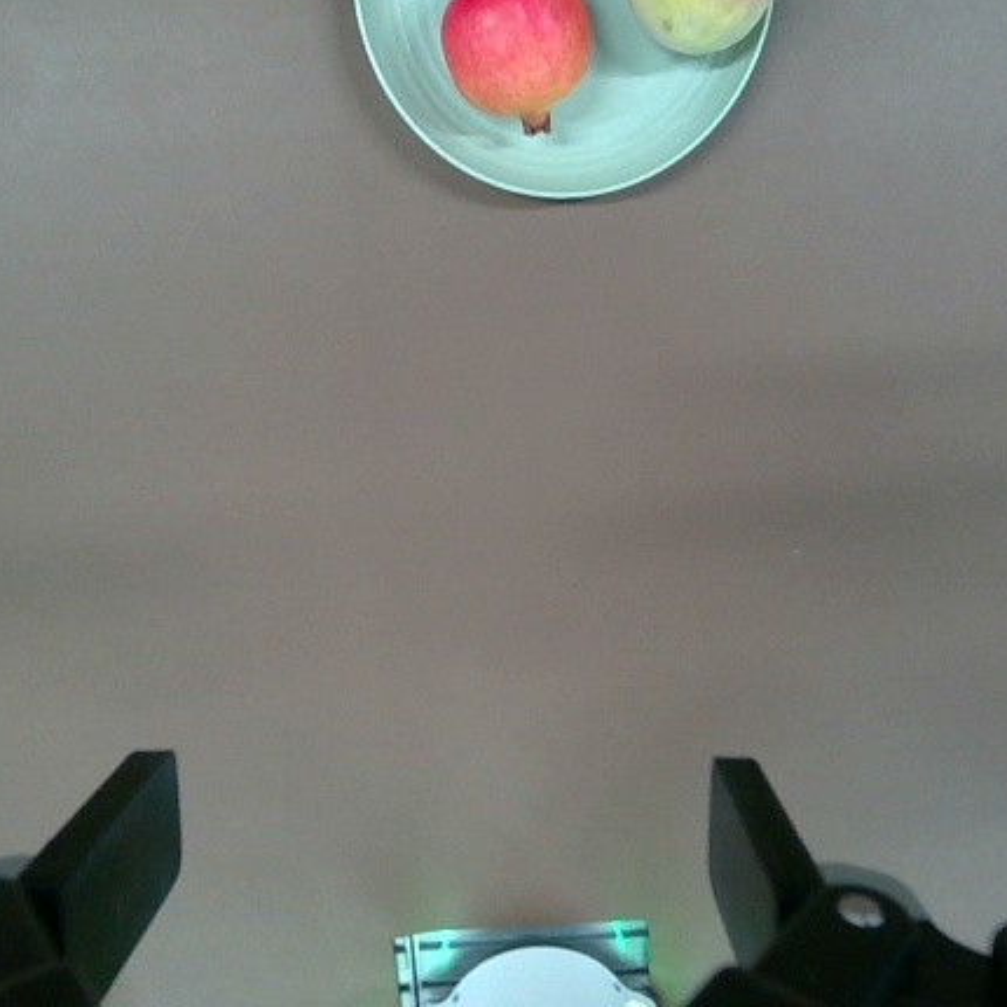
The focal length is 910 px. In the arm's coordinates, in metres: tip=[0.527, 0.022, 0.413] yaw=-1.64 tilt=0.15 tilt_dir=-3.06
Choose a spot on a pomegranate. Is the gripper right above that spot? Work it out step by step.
Pomegranate: pixel (518, 36)
Where the gripper would land: (471, 374)
Gap right in the image ≈ 0.028 m
Gap up in the image ≈ 0.180 m
Image right, in the arm's axes = (cos(yaw), sin(yaw)) = (cos(-1.64), sin(-1.64)) = (-0.069, -0.998)
Image up, in the arm's axes = (-sin(yaw), cos(yaw)) = (0.998, -0.069)
Move = gap right · image right + gap up · image up = 0.028 · (-0.069, -0.998) + 0.180 · (0.998, -0.069) = (0.178, -0.040) m
Goal = tip + move = (0.527, 0.022) + (0.178, -0.040) = (0.705, -0.018) m
Distance to move = √(0.178² + (-0.040)²) = 0.182 m
Lined up (within 0.02 m)? 0.182 ≥ 0.02, so no
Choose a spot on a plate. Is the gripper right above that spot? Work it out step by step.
Plate: pixel (649, 104)
Where the gripper would land: (471, 374)
Gap right in the image ≈ 0.104 m
Gap up in the image ≈ 0.156 m
Image right, in the arm's axes = (cos(yaw), sin(yaw)) = (cos(-1.64), sin(-1.64)) = (-0.069, -0.998)
Image up, in the arm's axes = (-sin(yaw), cos(yaw)) = (0.998, -0.069)
Move = gap right · image right + gap up · image up = 0.104 · (-0.069, -0.998) + 0.156 · (0.998, -0.069) = (0.149, -0.115) m
Goal = tip + move = (0.527, 0.022) + (0.149, -0.115) = (0.676, -0.093) m
Distance to move = √(0.149² + (-0.115)²) = 0.188 m
Lined up (within 0.02 m)? 0.188 ≥ 0.02, so no
